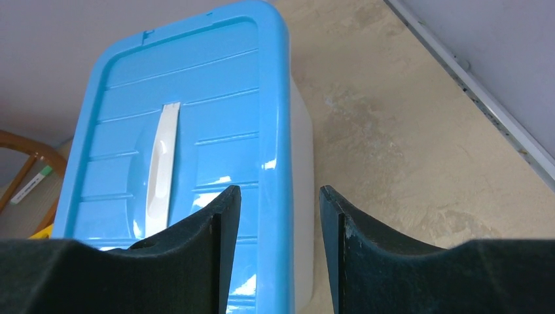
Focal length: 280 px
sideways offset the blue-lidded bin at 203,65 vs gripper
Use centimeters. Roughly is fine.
left: 8
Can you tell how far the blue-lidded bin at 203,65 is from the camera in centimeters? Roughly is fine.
28
